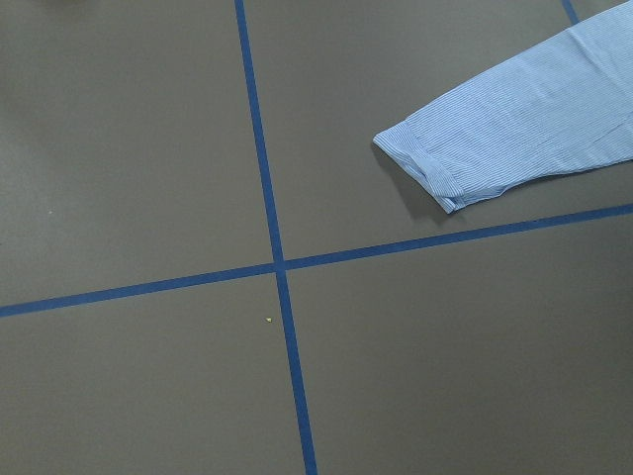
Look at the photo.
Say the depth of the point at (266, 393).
413 millimetres
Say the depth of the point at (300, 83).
515 millimetres
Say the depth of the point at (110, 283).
439 millimetres
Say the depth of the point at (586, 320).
442 millimetres
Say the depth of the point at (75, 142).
485 millimetres
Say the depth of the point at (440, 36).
543 millimetres
